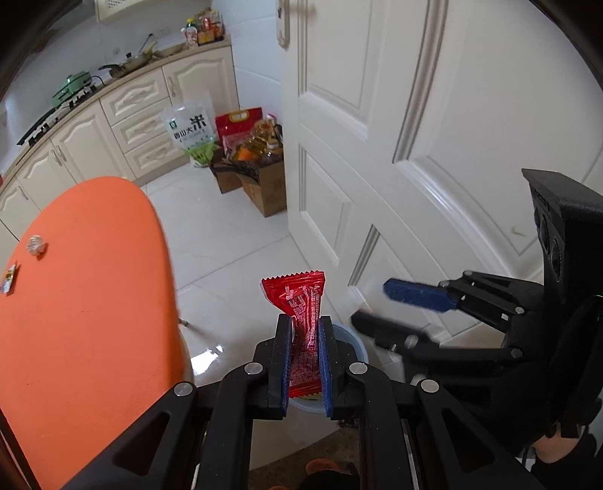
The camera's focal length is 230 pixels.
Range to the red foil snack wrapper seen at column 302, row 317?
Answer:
Its depth is about 5.0 in.
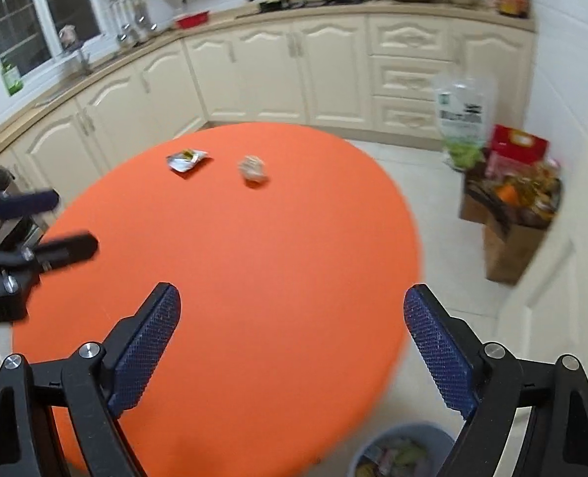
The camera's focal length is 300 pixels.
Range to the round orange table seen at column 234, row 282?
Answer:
Its depth is about 11.2 in.
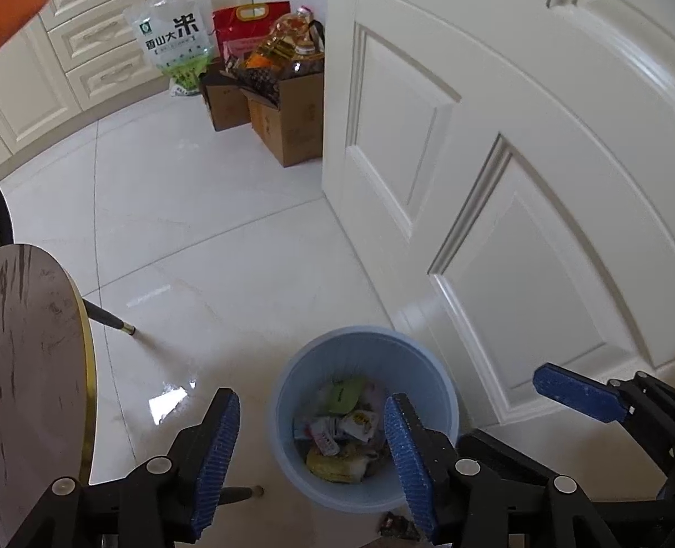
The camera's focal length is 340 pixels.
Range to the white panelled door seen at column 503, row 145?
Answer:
Its depth is about 11.1 in.
